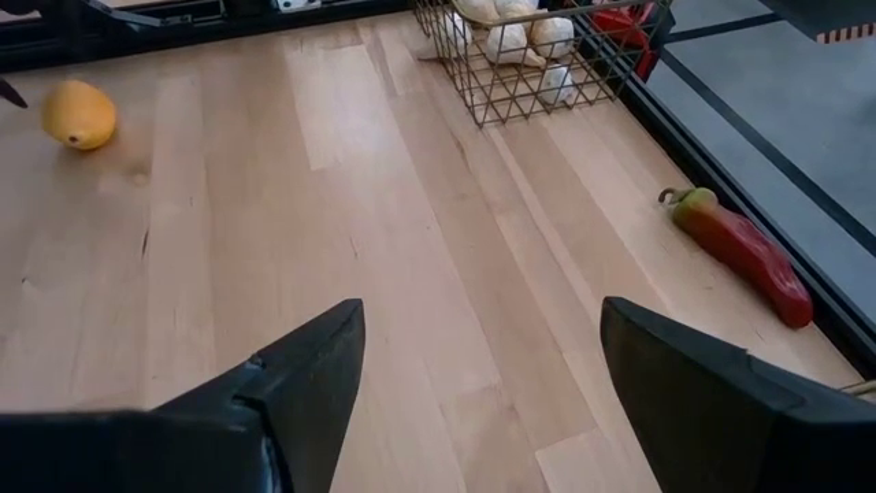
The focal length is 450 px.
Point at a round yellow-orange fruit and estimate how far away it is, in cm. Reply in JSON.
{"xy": [77, 104], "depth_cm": 40.4}
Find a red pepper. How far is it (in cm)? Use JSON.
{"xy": [722, 232], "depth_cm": 34.9}
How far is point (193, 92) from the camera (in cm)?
47.4
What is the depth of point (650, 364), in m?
0.084
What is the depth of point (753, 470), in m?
0.061
